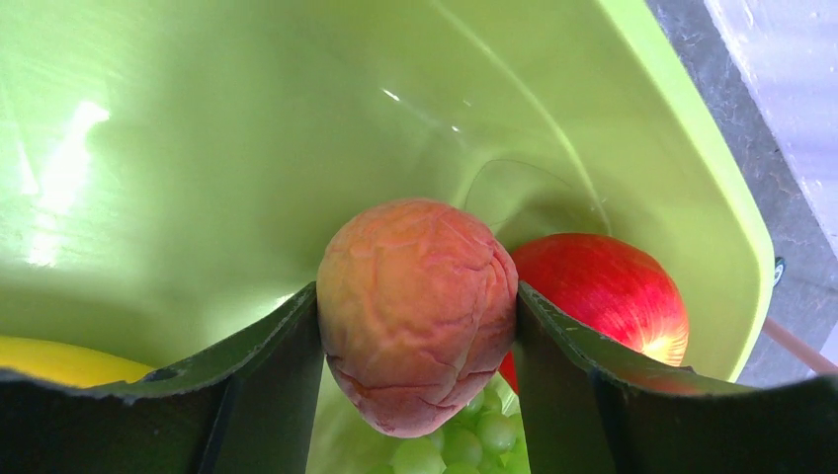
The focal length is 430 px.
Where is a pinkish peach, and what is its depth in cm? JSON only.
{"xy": [415, 296], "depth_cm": 11.0}
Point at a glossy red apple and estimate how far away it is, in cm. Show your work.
Location: (613, 291)
Endpoints: (529, 243), (688, 327)
Apparent size = √((688 - 529)² + (327 - 243)²) = 180 px
Physical size ≈ 6.7 cm
Depth = focal length × physical size / apparent size = 430 × 6.7 / 180 = 16.0 cm
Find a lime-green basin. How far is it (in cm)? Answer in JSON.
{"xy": [198, 148], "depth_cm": 12.5}
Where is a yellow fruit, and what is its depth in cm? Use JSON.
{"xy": [59, 363], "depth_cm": 11.7}
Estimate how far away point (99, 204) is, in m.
0.117
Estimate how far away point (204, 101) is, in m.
0.121
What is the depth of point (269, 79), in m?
0.126
